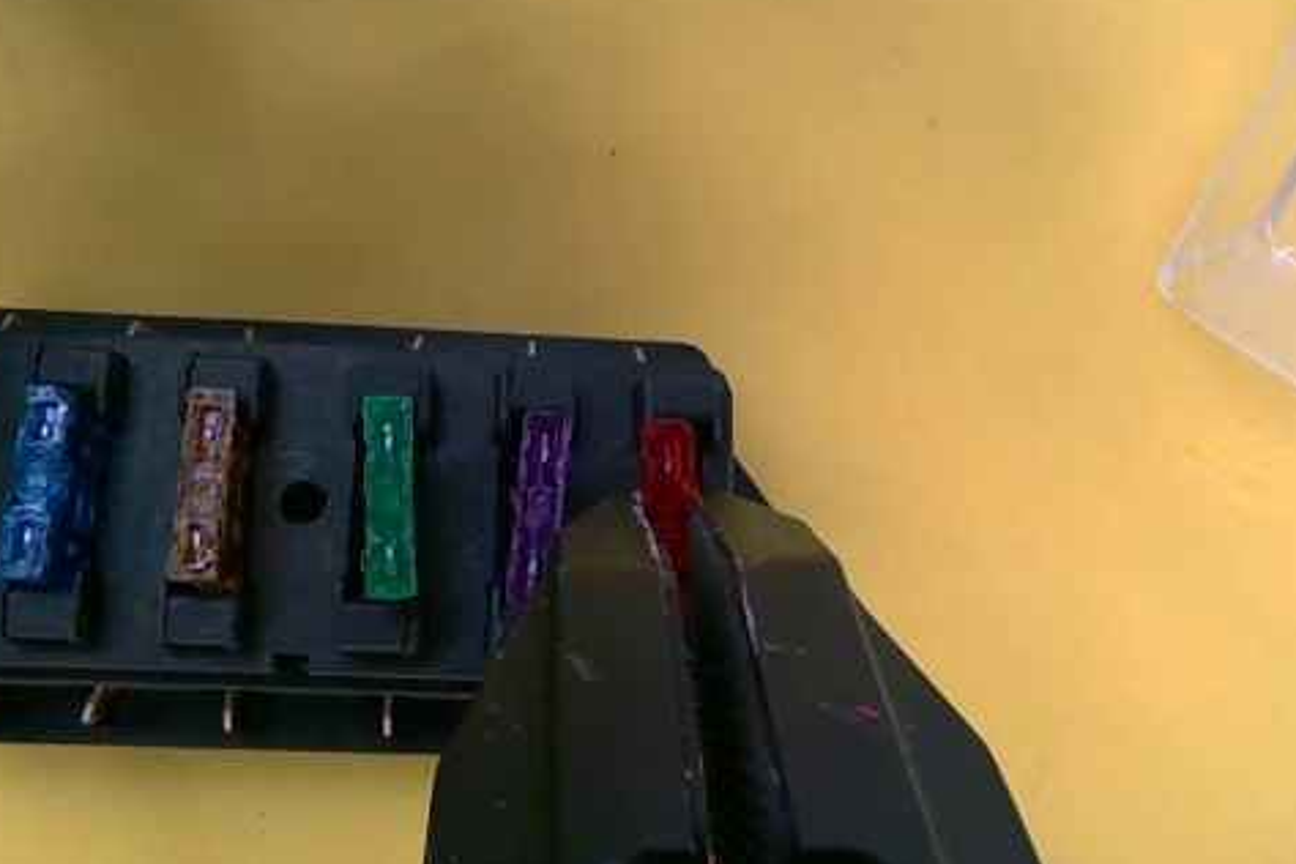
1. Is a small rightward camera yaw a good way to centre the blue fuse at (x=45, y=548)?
no
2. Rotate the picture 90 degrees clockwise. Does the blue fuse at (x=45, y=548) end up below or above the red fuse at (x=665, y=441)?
above
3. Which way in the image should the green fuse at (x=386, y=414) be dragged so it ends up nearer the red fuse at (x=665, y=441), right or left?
right
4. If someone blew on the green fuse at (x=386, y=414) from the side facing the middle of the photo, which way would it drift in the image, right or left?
left
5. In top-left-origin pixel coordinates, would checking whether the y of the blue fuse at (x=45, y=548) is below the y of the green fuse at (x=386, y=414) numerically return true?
no
